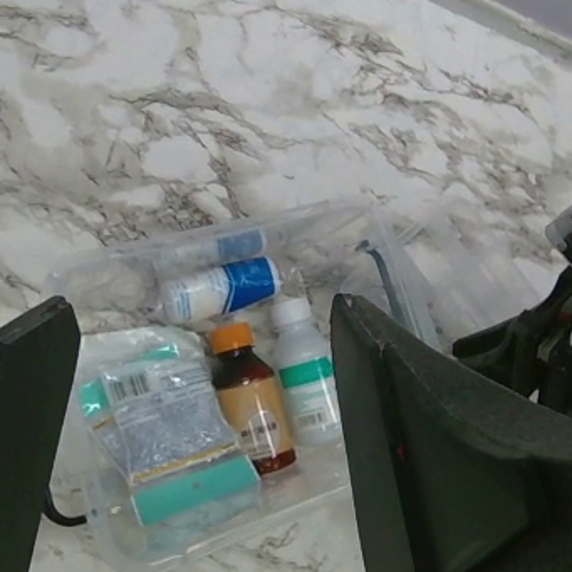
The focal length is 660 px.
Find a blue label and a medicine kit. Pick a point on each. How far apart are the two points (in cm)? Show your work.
Blue label: at (252, 284), depth: about 46.5 cm
Medicine kit: at (200, 440), depth: about 41.5 cm
Difference in the image plane: about 10.0 cm
Depth difference = 46.5 - 41.5 = 5.0 cm
Straight-line distance = sqrt(difference in the image plane^2 + depth difference^2) = sqrt(10.0^2 + 5.0^2) = 11.2 cm
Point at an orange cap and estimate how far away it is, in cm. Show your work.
Position in the image: (230, 336)
Edges: (212, 342), (251, 333)
Apparent span = sqrt((251 - 212)^2 + (342 - 333)^2) = 40 px
Real span: about 2.8 cm
Depth = focal length * real span / apparent span = 660 * 2.8 / 40 = 46.2 cm
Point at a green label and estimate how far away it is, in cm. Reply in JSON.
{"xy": [297, 376], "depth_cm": 45.1}
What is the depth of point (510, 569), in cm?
6.2
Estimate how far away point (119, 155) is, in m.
0.497
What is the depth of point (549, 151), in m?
0.632
